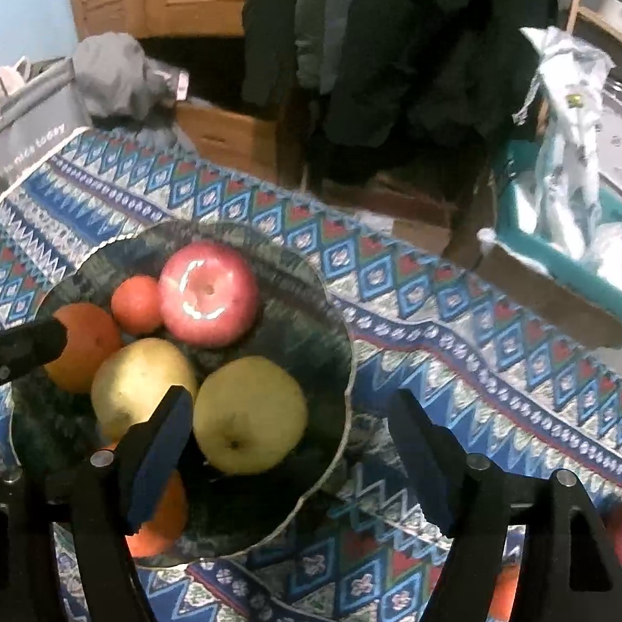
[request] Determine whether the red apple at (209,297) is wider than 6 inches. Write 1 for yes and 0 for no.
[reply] 0
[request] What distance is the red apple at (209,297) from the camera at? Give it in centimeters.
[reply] 20.7 centimeters
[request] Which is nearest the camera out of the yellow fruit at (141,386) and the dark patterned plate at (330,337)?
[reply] The yellow fruit
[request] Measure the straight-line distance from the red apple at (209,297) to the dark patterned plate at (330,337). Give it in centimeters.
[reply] 8.0 centimeters
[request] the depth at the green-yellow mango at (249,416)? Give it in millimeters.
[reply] 160 millimeters
